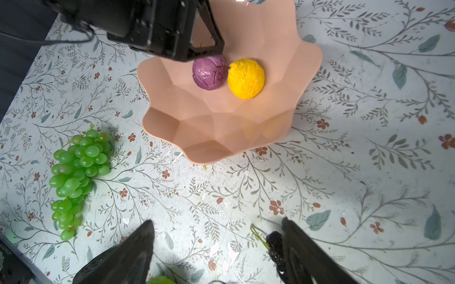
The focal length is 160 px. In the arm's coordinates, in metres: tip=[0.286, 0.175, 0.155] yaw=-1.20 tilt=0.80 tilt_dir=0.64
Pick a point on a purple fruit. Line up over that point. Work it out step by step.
Purple fruit: pixel (211, 68)
Spot straight below the gripper: (244, 206)
Error right in the image ~ -0.032 m
Error up in the image ~ 0.180 m
Image right, in the arm's axes = (cos(yaw), sin(yaw)) = (cos(-1.20), sin(-1.20)) = (0.362, -0.932)
Image up, in the arm's axes = (-sin(yaw), cos(yaw)) = (0.932, 0.362)
Move = error right * image right + error up * image up = -0.032 * (0.362, -0.932) + 0.180 * (0.932, 0.362) = (0.156, 0.095) m
Target = tip + move = (0.286, 0.175) + (0.156, 0.095) = (0.442, 0.270) m
Length of the move = sqrt(0.156**2 + 0.095**2) = 0.183 m
Lined up before moving (within 0.02 m)? 0.183 >= 0.02, so no
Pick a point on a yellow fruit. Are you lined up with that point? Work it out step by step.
Yellow fruit: pixel (245, 76)
Spot straight below the gripper: (244, 206)
Error right in the image ~ 0.017 m
Error up in the image ~ 0.159 m
Image right, in the arm's axes = (cos(yaw), sin(yaw)) = (cos(-1.20), sin(-1.20)) = (0.362, -0.932)
Image up, in the arm's axes = (-sin(yaw), cos(yaw)) = (0.932, 0.362)
Move = error right * image right + error up * image up = 0.017 * (0.362, -0.932) + 0.159 * (0.932, 0.362) = (0.154, 0.042) m
Target = tip + move = (0.286, 0.175) + (0.154, 0.042) = (0.440, 0.217) m
Length of the move = sqrt(0.154**2 + 0.042**2) = 0.160 m
Lined up (within 0.02 m)? 0.160 >= 0.02, so no
